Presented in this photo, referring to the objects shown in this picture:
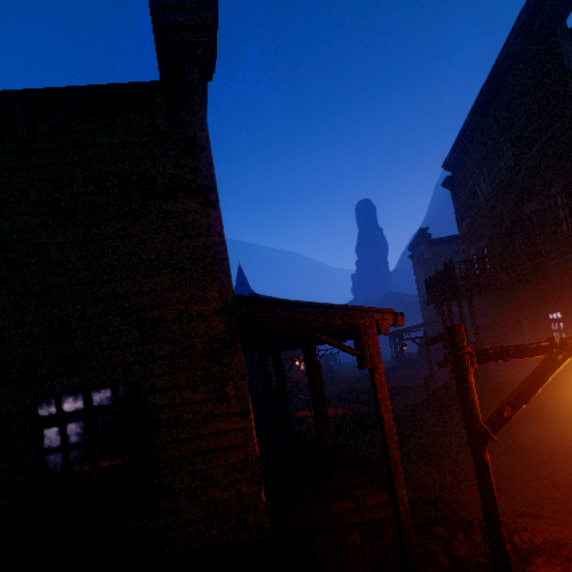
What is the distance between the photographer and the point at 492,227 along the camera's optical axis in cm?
2134

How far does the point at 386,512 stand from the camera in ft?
18.8

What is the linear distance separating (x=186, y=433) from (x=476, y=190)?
21.6 m

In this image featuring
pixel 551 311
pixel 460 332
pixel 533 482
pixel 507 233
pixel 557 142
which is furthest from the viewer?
pixel 507 233

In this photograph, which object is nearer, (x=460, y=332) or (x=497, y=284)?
(x=460, y=332)

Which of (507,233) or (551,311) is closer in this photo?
(551,311)

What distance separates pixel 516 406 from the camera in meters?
4.60

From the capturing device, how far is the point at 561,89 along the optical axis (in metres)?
14.0

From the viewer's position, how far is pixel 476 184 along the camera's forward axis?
2275 cm

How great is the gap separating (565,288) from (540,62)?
290 inches

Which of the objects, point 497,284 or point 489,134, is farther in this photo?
point 489,134

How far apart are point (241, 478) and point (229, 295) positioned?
7.88ft

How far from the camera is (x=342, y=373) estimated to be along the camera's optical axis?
49.7 meters

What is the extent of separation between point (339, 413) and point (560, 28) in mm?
16384

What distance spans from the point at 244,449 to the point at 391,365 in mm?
47329

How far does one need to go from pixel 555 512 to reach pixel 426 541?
236 centimetres

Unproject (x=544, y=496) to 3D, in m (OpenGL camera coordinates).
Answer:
(4.81, -3.97, -7.99)

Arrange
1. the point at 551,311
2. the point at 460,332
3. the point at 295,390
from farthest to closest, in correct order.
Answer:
1. the point at 295,390
2. the point at 551,311
3. the point at 460,332

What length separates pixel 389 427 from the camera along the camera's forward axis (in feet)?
18.5

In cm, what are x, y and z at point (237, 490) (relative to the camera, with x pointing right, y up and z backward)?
(-63, -266, -527)

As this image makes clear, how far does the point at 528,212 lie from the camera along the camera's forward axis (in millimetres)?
17215

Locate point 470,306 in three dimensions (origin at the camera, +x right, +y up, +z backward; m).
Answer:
(7.08, -0.89, -17.05)

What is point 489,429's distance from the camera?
4.60m
